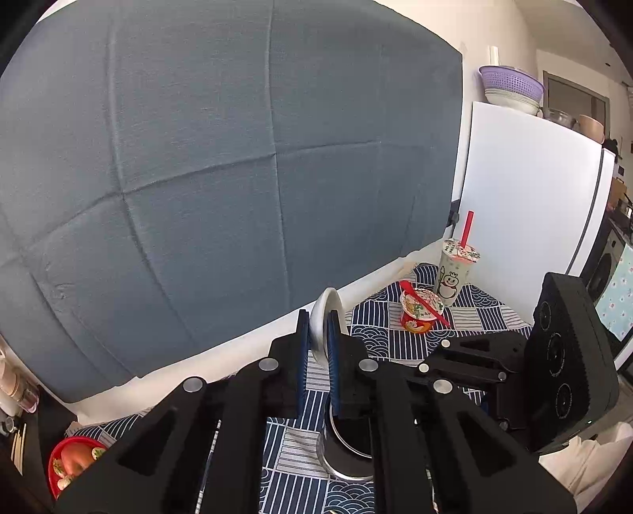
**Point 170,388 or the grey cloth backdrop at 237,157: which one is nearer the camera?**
grey cloth backdrop at 237,157

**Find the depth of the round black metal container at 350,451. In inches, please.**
5.8

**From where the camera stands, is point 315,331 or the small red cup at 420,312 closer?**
point 315,331

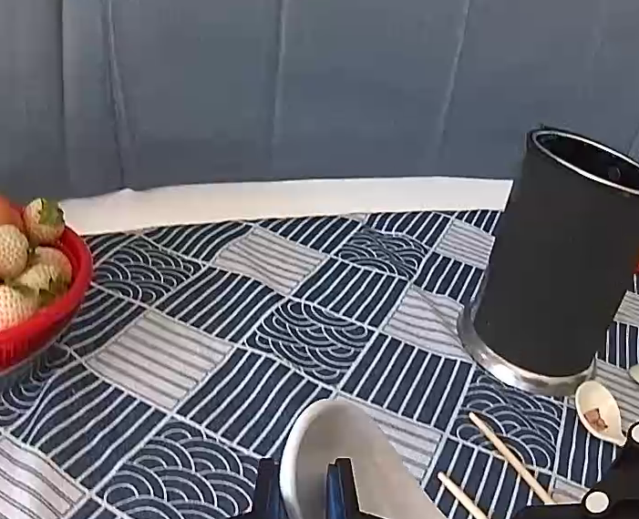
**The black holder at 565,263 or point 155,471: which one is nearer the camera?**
point 155,471

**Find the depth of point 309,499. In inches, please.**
4.6

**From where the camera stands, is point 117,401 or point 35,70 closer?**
point 117,401

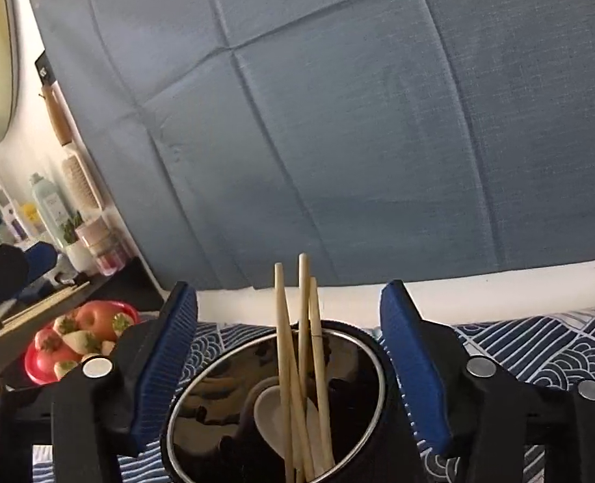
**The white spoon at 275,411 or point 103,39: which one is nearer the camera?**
white spoon at 275,411

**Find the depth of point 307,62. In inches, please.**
13.9

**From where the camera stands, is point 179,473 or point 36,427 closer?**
point 36,427

